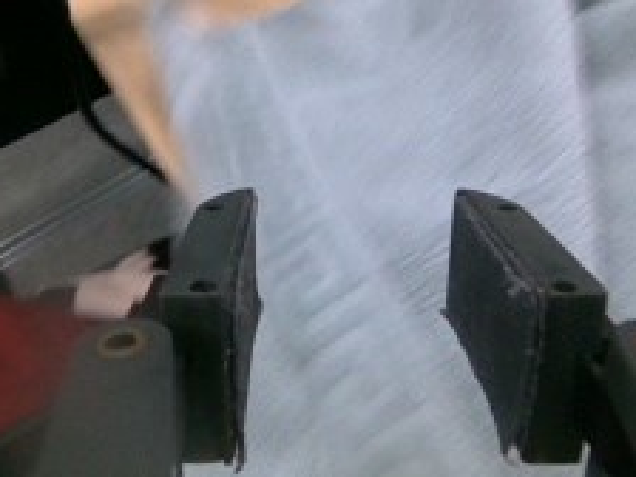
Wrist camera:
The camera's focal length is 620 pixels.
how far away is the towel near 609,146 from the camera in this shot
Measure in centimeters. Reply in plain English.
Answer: That's 24.9 cm.
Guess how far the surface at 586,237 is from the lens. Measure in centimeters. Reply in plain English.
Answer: Approximately 22.1 cm.
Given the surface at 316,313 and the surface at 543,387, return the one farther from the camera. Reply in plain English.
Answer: The surface at 316,313 is more distant.
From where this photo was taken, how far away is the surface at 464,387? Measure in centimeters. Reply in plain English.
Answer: It's 19.5 cm away.
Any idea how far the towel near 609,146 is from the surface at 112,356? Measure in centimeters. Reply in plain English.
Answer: Roughly 23.4 cm in a straight line.
